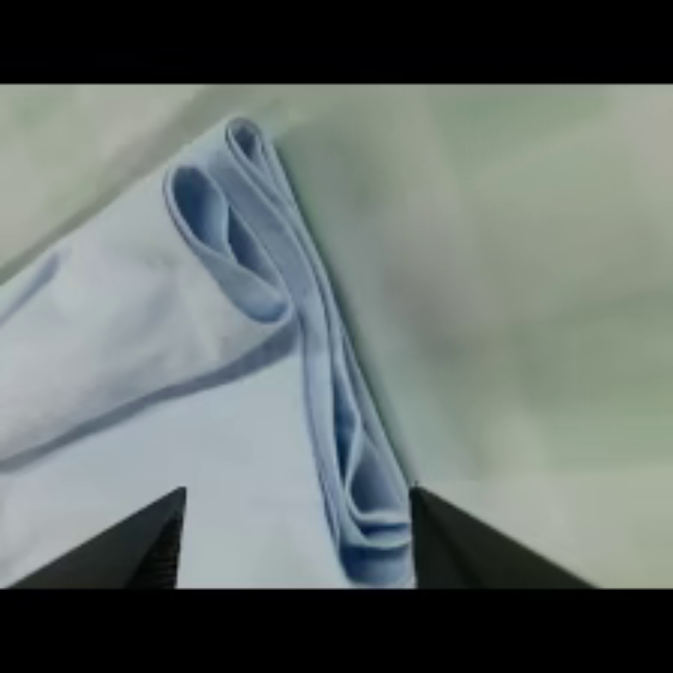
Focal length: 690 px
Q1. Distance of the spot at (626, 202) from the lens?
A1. 14.9 centimeters

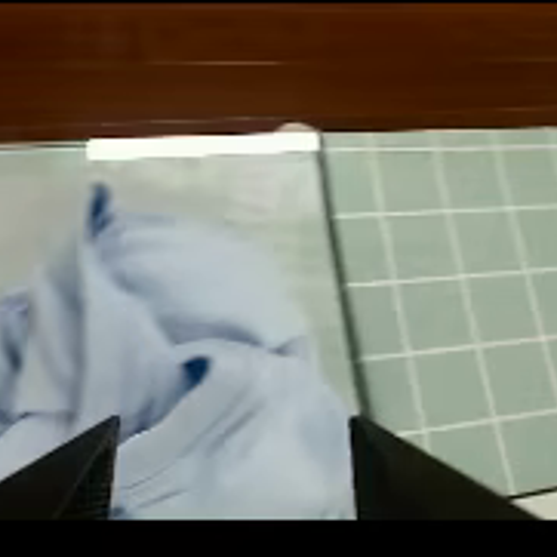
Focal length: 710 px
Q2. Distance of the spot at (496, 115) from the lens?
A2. 56.5 centimeters

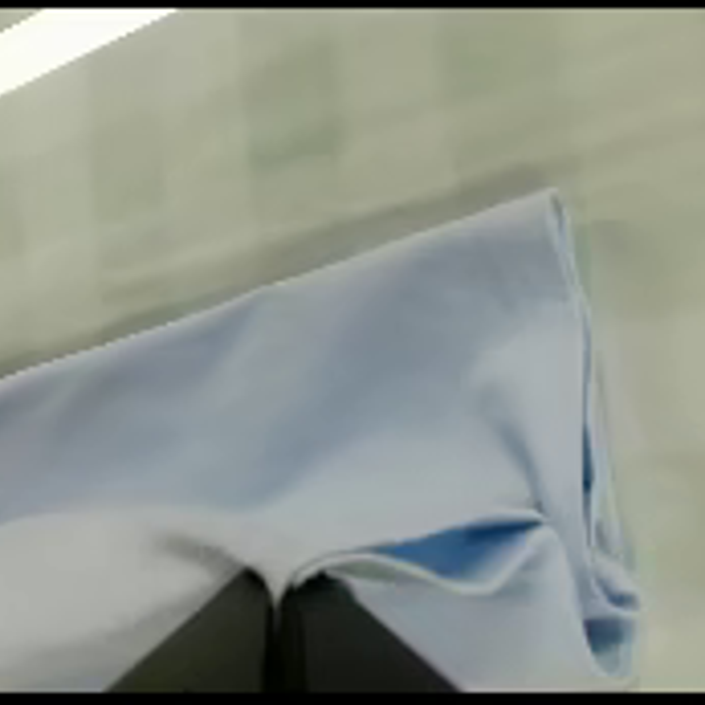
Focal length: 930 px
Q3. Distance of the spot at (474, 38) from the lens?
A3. 31.0 centimeters

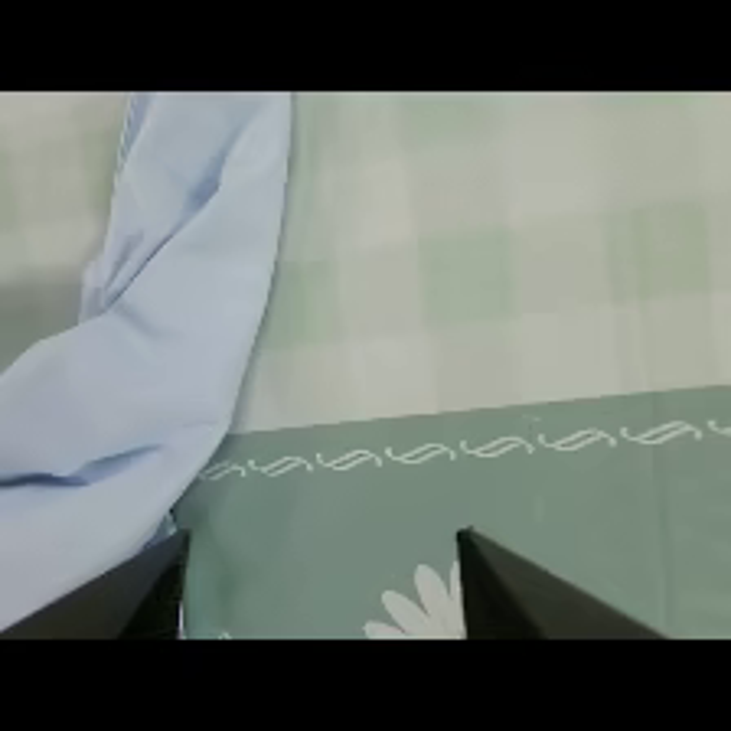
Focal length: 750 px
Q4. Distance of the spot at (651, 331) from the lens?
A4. 32.7 centimeters

